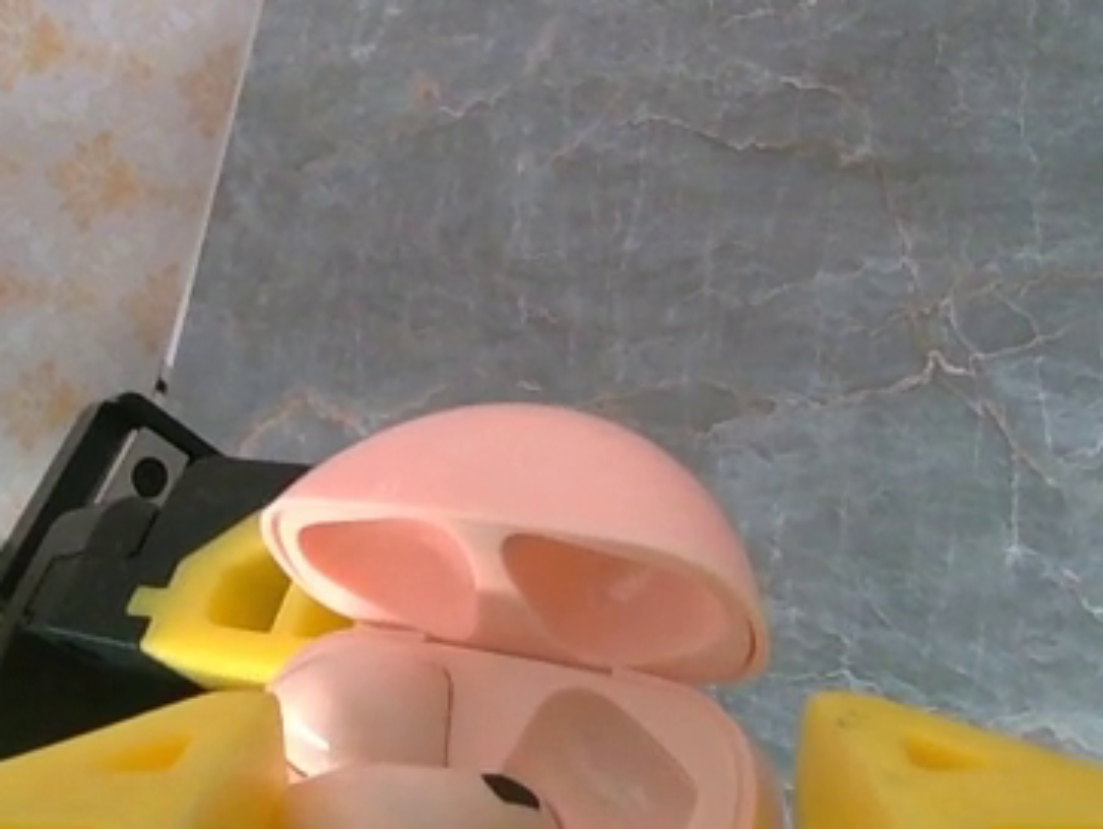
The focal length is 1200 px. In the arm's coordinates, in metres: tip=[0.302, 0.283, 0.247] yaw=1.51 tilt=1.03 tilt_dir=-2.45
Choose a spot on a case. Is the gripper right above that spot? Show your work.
Case: pixel (620, 781)
Going straight down, the gripper lands at: (544, 746)
Error right in the picture ≈ -0.001 m
Error up in the picture ≈ -0.004 m
Picture right, in the arm's axes = (cos(yaw), sin(yaw)) = (cos(1.51), sin(1.51)) = (0.061, 0.998)
Picture up, in the arm's axes = (-sin(yaw), cos(yaw)) = (-0.998, 0.061)
Move = error right · picture right + error up · picture up = -0.001 · (0.061, 0.998) + (-0.004) · (-0.998, 0.061) = (0.004, -0.001) m
Goal = tip + move = (0.302, 0.283) + (0.004, -0.001) = (0.306, 0.282) m
Distance to move = √(0.004² + (-0.001)²) = 0.004 m
Lined up (within 0.02 m)? 0.004 < 0.02, so yes
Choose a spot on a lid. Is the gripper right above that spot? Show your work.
Lid: pixel (513, 553)
Going straight down, the gripper lands at: (544, 746)
Error right in the picture ≈ -0.005 m
Error up in the picture ≈ 0.015 m
Picture right, in the arm's axes = (cos(yaw), sin(yaw)) = (cos(1.51), sin(1.51)) = (0.061, 0.998)
Picture up, in the arm's axes = (-sin(yaw), cos(yaw)) = (-0.998, 0.061)
Move = error right · picture right + error up · picture up = -0.005 · (0.061, 0.998) + 0.015 · (-0.998, 0.061) = (-0.015, -0.004) m
Goal = tip + move = (0.302, 0.283) + (-0.015, -0.004) = (0.287, 0.279) m
Distance to move = √((-0.015)² + (-0.004)²) = 0.016 m
Lined up (within 0.02 m)? 0.016 < 0.02, so yes
